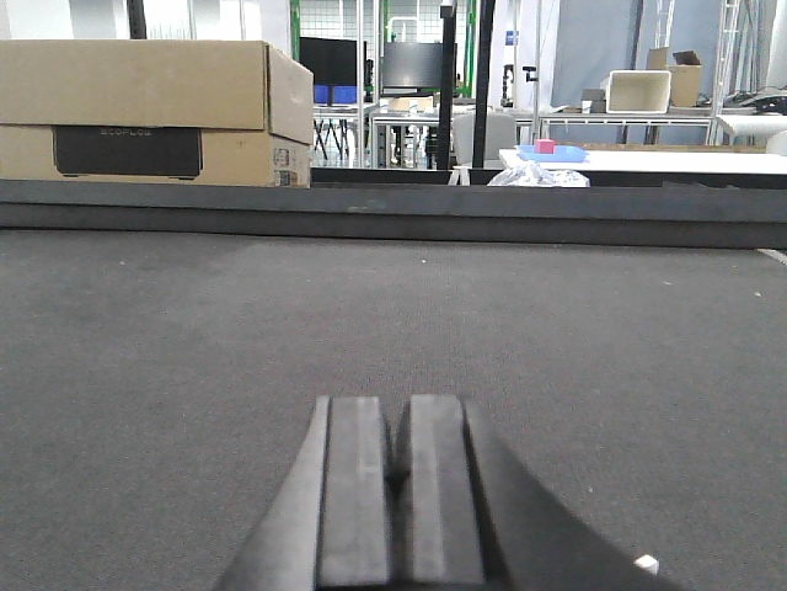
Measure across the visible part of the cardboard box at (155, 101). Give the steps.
True size ≈ 20.7 cm
Endpoints: (154, 181), (157, 41)
Size in the image = sqrt((157 - 154)^2 + (181 - 41)^2) = 140 px
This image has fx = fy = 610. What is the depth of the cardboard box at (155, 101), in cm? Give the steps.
Distance from the camera = focal length * true size / size in the image = 610 * 20.7 / 140 = 90.2 cm
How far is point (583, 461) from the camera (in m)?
0.400
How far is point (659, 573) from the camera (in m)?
0.320
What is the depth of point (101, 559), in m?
0.318
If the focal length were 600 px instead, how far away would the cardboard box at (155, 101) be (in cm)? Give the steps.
Distance from the camera = focal length * true size / size in the image = 600 * 20.7 / 140 = 88.7 cm
